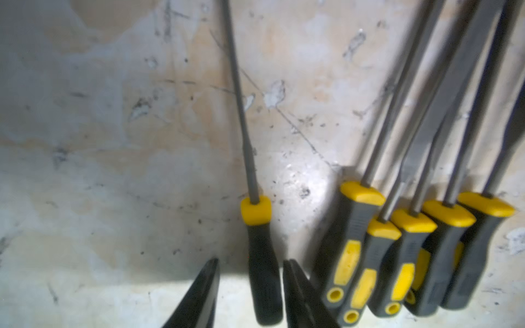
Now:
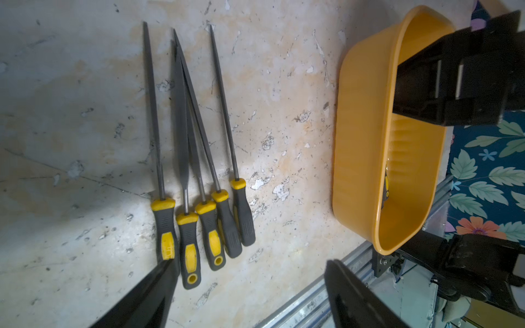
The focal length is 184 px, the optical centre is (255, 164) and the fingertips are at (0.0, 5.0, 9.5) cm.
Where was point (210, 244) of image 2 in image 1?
[397, 281]
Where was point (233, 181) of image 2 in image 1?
[477, 196]
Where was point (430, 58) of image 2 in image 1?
out of view
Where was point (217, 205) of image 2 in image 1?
[437, 229]
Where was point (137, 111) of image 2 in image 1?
[396, 14]
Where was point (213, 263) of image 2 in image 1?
[382, 308]
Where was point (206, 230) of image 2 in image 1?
[401, 258]
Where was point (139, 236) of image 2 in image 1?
[303, 224]
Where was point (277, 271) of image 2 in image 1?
out of view
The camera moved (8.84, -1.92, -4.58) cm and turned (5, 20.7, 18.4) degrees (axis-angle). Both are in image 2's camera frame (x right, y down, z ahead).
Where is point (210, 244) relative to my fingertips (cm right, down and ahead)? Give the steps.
Match in image 1: (397, 281)
Lens distortion: small
With the camera's turn undone = (397, 281) rotated by (-5, -20.7, -18.4) degrees = (341, 244)
Shift in x = 341 - 210 = 131 px
Pixels from centre = 341 - 255 = 86 px
Depth = (focal length * move right - pixels from centre * move ahead) / shift = (184 * 8.84 - 86 * (-4.58)) / 131 = (1626.56 - (-393.88)) / 131 = 2020.44 / 131 = 15.4 cm
Right of the camera ≈ -3.7 cm
Down from the camera ≈ 6.2 cm
From the fingertips = (right, down, depth) - fingertips = (-3.7, 6.2, 15.4) - (0.0, 5.0, 9.5) = (-3.7, 1.2, 5.9) cm
Between the fingers? no
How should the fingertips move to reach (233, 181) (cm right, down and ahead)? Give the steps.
Match in image 1: (477, 196)
Lens distortion: small
With the camera's turn undone = (477, 196) rotated by (-5, -20.7, -18.4) degrees = (362, 157)
Shift in x = 362 - 233 = 129 px
Pixels from centre = 362 - 255 = 107 px
Depth = (focal length * move right - pixels from centre * move ahead) / shift = (184 * 8.84 - 107 * (-4.58)) / 129 = (1626.56 - (-490.06)) / 129 = 2116.62 / 129 = 16.4 cm
Right of the camera = (x - centre x) * depth / focal length = (233 - 255) * 16.4 / 184 = -2.0 cm
Down from the camera = (y - centre y) * depth / focal length = (181 - 164) * 16.4 / 184 = 1.5 cm
From the fingertips = (right, down, depth) - fingertips = (-2.0, 1.5, 16.4) - (0.0, 5.0, 9.5) = (-2.0, -3.5, 6.9) cm
Between the fingers? no
